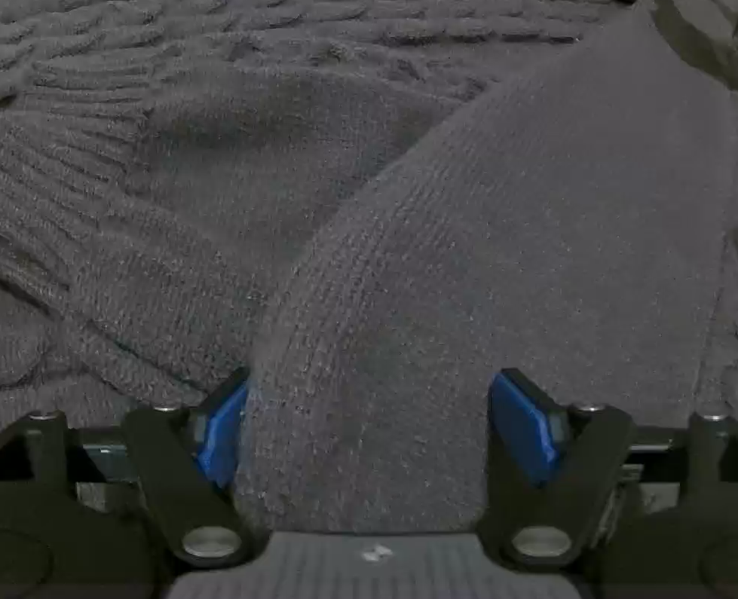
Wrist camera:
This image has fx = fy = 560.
Along the camera's viewing axis, the spot at pixel (310,55) is 217 mm out.
Along the camera's viewing axis, the spot at pixel (231,514) is 69 mm out.
Along the camera's viewing axis, the spot at pixel (160,362) is 154 mm out.
Along the camera's viewing axis, the spot at pixel (117,336) is 152 mm out.
Along the camera's viewing axis, the spot at pixel (89,398) is 156 mm out.
Along the camera's viewing axis, the spot at pixel (268,80) is 200 mm out.
From the spot at pixel (231,514) to the spot at pixel (89,398) it is 109 mm.
The estimated depth of the spot at pixel (38,425) from the camera is 86 mm.
